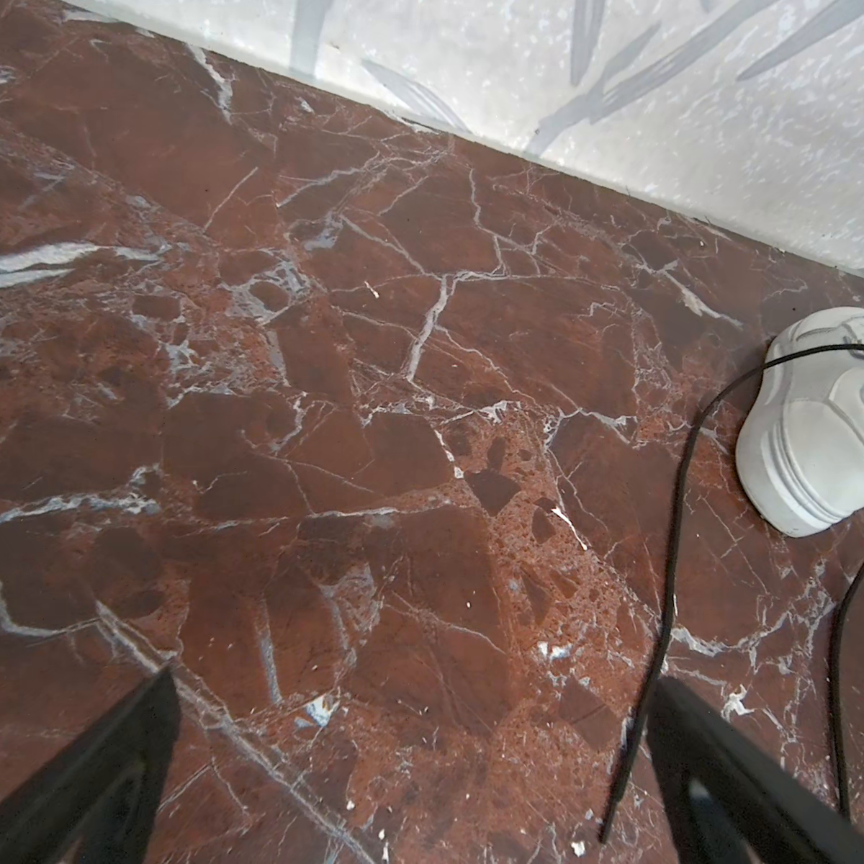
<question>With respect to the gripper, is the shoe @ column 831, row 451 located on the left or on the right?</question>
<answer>The side of the gripper that the shoe @ column 831, row 451 is on is the right.</answer>
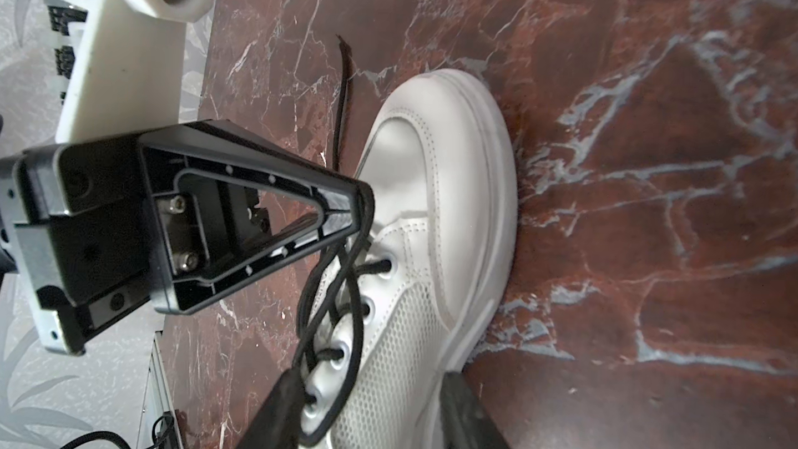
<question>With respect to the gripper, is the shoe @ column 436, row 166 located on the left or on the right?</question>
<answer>The side of the gripper that the shoe @ column 436, row 166 is on is the right.</answer>
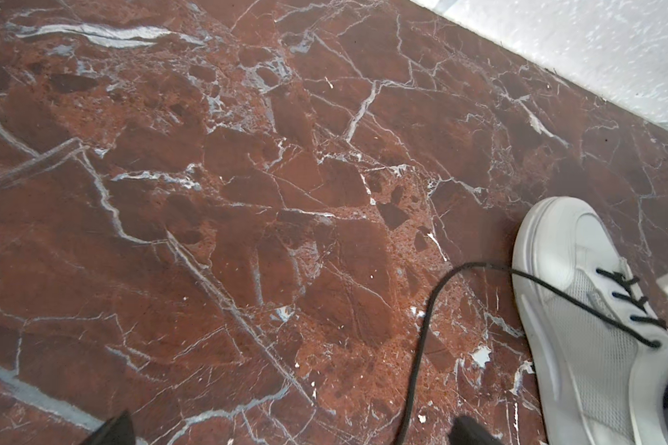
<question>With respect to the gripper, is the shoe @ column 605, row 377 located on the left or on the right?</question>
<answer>The side of the gripper that the shoe @ column 605, row 377 is on is the right.</answer>
